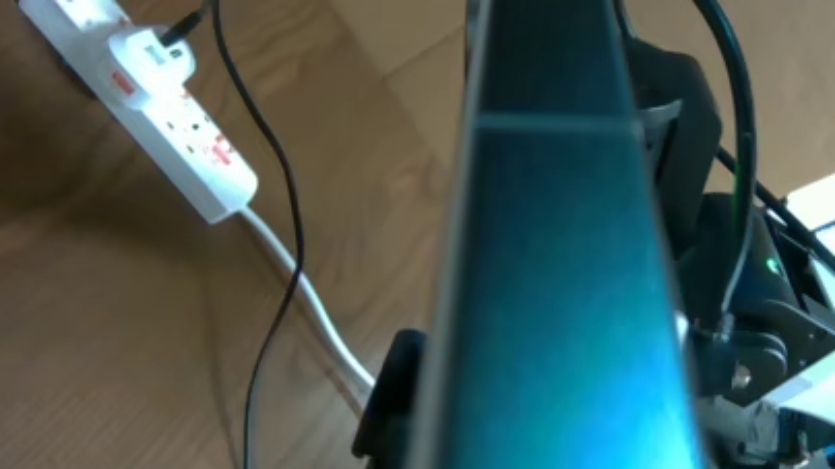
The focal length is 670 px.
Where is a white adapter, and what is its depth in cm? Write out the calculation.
Position in the image: (135, 71)
Opposite edges: (116, 116), (191, 50)
Size in the image = √((191 − 116)² + (116 − 50)²) = 100 px
Actual size ≈ 7.3 cm
Depth = focal length × actual size / size in the image = 670 × 7.3 / 100 = 48.9 cm
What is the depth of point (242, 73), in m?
0.656
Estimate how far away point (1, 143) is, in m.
0.414
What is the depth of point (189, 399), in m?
0.455
